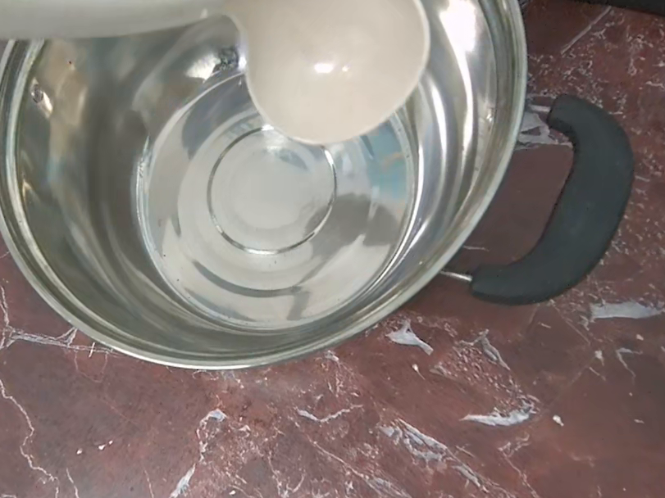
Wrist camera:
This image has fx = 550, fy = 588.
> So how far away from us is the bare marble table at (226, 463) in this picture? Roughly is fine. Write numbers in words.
Thirty-two centimetres.
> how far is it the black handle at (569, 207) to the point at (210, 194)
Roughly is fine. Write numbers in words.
Twenty-three centimetres.
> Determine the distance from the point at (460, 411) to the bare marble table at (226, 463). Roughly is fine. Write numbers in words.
Fourteen centimetres.
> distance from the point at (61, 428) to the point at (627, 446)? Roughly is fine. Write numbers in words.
Thirty-two centimetres.
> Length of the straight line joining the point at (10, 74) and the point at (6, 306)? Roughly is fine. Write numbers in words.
Sixteen centimetres.
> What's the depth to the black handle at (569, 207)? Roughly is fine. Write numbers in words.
Twenty-two centimetres.
